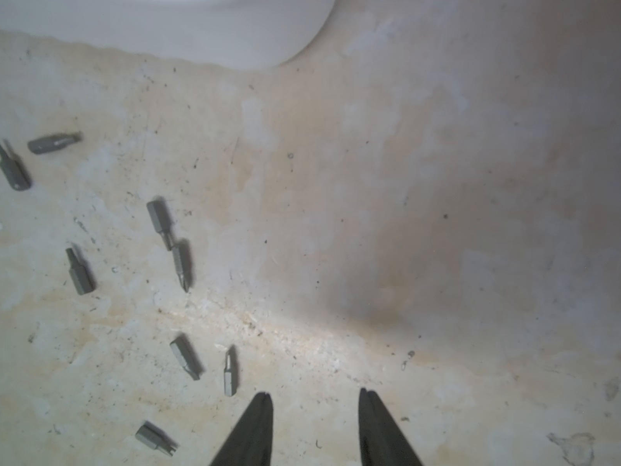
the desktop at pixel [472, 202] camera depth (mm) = 123
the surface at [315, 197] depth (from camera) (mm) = 130
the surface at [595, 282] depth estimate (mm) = 122
